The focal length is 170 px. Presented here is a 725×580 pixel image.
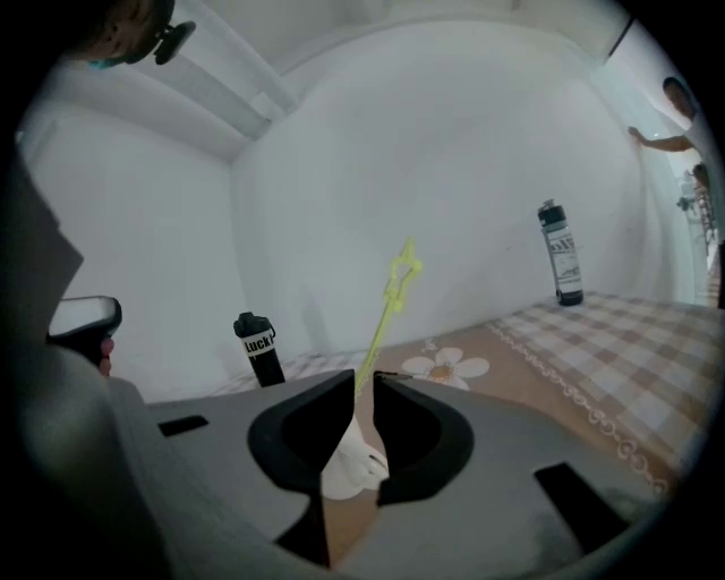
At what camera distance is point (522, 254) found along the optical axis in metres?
0.38

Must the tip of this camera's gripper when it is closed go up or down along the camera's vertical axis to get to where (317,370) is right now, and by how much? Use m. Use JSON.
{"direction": "down", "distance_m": 0.189}

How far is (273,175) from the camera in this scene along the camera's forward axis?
0.61 m

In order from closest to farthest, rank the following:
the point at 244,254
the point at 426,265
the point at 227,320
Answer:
the point at 426,265 < the point at 227,320 < the point at 244,254

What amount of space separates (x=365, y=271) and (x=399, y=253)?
11.5cm

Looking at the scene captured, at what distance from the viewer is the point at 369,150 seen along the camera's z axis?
48.4 centimetres

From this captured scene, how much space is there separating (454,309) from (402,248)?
0.23 metres

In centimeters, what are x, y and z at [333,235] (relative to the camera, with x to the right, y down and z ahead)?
(-9.9, -17.4, 54.3)

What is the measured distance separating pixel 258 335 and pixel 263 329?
0.02 m

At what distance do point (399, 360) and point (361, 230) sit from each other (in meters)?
0.39

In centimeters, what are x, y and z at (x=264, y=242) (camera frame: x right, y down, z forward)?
(-41.2, -18.8, 64.3)

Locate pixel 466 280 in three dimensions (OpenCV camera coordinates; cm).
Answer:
(28.3, -2.1, 43.3)

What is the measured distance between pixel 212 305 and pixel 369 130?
35.38 inches

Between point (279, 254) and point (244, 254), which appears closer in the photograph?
point (279, 254)

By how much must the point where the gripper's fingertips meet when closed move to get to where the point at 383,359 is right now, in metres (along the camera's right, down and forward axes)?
(0.058, 0.134, 0.321)

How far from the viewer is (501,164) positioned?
0.37 metres

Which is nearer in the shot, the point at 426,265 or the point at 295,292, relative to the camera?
the point at 426,265

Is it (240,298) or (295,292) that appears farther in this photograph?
(240,298)

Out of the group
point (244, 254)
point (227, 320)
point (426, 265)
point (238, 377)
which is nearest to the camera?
point (426, 265)

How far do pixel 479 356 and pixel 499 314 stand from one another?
20.6cm

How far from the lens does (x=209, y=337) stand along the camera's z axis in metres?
0.52

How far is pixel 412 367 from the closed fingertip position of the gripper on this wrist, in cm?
28.3

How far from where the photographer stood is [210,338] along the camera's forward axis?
525 mm

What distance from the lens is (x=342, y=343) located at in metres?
0.56

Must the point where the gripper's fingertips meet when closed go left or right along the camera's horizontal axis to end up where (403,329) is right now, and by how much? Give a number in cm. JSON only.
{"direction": "right", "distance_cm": 12.6}

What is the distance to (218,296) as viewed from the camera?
1.967 feet

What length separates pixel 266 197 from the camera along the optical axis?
0.63 metres
